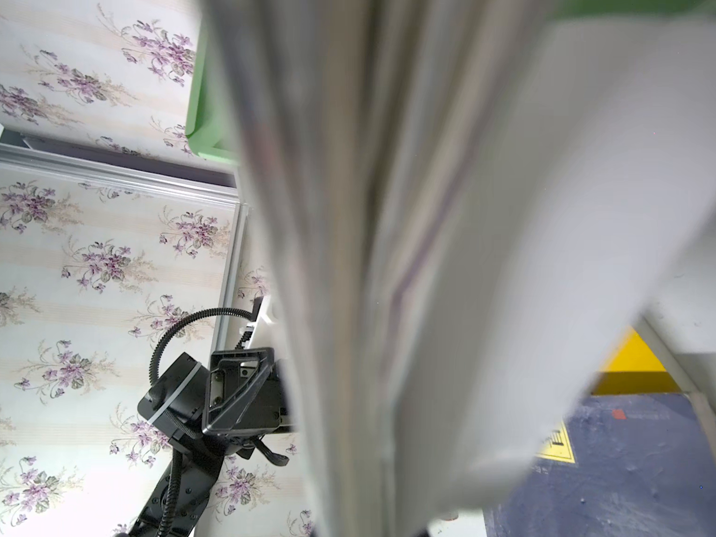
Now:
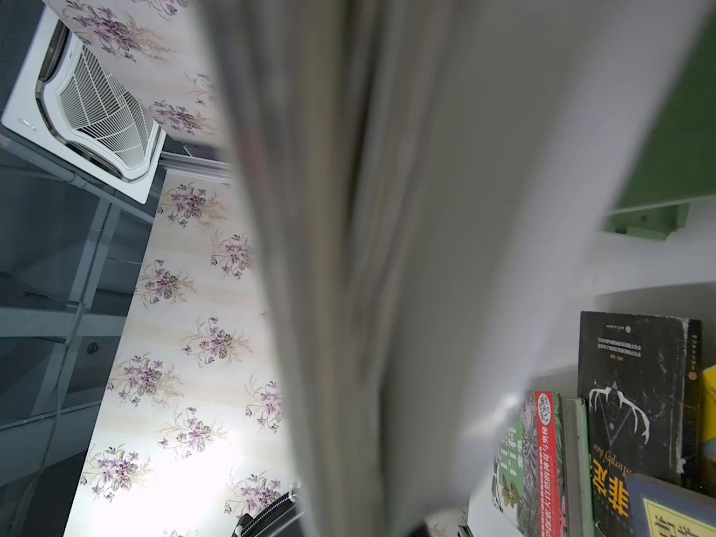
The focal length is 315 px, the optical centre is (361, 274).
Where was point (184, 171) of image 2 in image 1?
[23, 167]
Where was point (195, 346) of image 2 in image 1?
[36, 378]
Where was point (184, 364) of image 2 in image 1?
[18, 403]
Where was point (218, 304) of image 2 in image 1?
[70, 324]
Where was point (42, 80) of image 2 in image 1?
out of view
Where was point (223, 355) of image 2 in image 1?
[78, 384]
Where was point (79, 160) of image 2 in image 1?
out of view
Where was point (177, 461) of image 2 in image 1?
[1, 532]
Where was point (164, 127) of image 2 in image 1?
out of view
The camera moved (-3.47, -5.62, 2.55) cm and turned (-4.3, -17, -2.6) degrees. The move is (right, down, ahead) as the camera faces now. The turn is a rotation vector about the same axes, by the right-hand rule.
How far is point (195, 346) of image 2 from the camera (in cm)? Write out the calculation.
Match in image 1: (36, 378)
Lens distortion: small, but non-square pixels can throw off triangulation
Estimated depth ≈ 83.8 cm
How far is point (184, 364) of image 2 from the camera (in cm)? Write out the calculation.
Match in image 1: (18, 403)
Lens distortion: small, but non-square pixels can throw off triangulation
Estimated depth ≈ 82.9 cm
